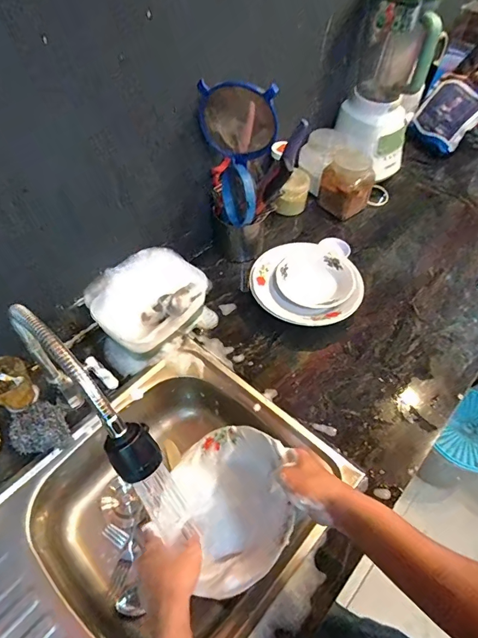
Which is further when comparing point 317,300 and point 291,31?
point 291,31

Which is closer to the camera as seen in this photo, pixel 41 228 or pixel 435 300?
pixel 41 228

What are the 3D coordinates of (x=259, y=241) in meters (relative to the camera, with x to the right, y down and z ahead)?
(0.045, -0.171, 0.908)

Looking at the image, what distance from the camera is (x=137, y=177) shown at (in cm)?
70.2

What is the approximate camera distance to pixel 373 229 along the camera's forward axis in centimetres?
112.4

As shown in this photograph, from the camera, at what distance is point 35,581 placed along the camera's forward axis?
52.4 cm

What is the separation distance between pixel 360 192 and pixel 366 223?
179 millimetres

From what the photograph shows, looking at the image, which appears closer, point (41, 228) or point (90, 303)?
point (41, 228)

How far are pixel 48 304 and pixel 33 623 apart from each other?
17.99 inches

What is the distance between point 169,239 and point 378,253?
45.6cm

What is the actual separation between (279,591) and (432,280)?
68.2 centimetres

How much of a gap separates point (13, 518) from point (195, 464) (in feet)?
0.872

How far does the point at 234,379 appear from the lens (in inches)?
28.02

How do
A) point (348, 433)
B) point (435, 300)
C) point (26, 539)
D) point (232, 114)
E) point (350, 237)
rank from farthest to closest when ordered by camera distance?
point (350, 237) > point (435, 300) > point (232, 114) > point (348, 433) > point (26, 539)

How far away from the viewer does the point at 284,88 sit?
984 millimetres

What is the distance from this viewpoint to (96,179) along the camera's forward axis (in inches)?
25.38

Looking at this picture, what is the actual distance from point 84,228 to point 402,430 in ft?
2.026

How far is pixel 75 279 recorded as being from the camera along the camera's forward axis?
27.45 inches

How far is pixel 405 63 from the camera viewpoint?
869mm

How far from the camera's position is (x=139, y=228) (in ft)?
2.422

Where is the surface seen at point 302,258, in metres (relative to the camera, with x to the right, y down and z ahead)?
(0.132, -0.124, 0.843)

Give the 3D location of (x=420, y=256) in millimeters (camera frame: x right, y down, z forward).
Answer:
(411, -141, 923)

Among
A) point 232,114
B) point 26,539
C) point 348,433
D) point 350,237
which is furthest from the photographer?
point 350,237
